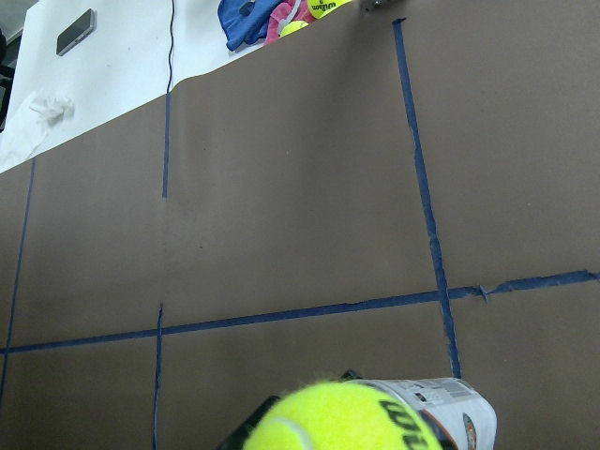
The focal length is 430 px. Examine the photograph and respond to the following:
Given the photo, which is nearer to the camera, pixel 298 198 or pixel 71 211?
pixel 298 198

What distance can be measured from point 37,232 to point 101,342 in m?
0.318

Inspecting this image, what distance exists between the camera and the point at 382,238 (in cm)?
48.6

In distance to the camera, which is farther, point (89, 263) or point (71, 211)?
point (71, 211)

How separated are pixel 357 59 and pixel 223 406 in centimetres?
47.3

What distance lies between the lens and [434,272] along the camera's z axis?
1.470ft

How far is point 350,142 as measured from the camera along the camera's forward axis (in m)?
0.538

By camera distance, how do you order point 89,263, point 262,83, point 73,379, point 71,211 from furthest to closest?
point 71,211
point 89,263
point 73,379
point 262,83

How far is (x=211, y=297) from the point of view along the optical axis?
1.941 feet

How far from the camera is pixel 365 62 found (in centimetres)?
55.5

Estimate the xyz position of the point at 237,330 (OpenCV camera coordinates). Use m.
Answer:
(-0.081, 0.137, 0.556)

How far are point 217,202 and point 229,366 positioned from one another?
227 mm

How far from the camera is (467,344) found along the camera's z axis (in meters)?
0.416

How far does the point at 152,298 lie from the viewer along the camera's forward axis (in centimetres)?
64.9

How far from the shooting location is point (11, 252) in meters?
0.889

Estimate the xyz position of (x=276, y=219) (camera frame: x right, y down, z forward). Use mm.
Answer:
(-33, -5, 568)

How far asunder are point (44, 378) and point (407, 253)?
0.653 m

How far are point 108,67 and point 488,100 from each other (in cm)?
93.9

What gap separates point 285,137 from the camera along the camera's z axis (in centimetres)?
59.3

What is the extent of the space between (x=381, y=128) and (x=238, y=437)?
0.441 metres

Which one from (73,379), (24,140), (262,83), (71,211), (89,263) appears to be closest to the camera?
(262,83)

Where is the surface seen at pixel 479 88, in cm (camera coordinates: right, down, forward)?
(19.4, -14.7, 47.1)

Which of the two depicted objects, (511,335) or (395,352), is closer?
(511,335)
